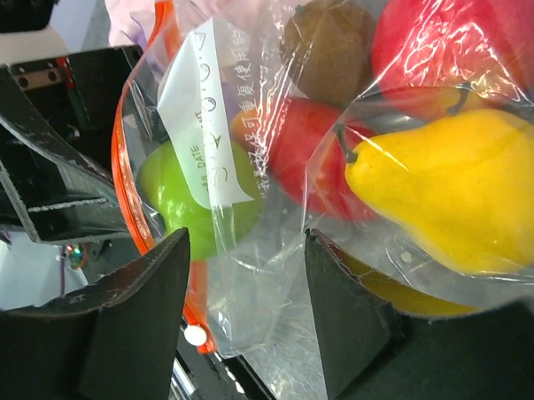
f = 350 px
Query: In this gripper-camera view, which is farther from the fingertips: the red apple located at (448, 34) or the yellow pear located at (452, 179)?
Result: The red apple
Query: Moving the gripper left: does that take it away from the white label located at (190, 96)? True or false?
Result: False
Query: In the camera image, is the yellow pear up or down from the white label?
Result: Down
Query: After a forward step of 32 millimetres, would the gripper's fingertips sit beyond the white label? True or false?
Result: False
